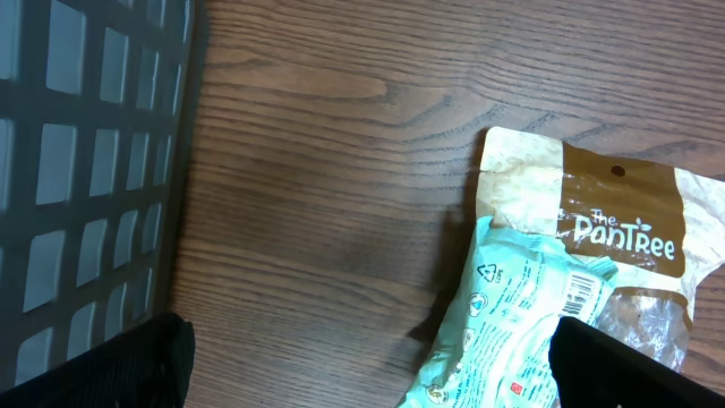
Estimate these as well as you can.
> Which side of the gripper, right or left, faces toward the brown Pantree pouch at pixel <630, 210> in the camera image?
right
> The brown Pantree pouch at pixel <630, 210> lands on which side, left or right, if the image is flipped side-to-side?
left
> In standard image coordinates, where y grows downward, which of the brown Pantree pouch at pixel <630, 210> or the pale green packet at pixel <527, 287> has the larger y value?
the pale green packet
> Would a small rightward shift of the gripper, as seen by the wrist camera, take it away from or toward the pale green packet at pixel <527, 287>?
toward
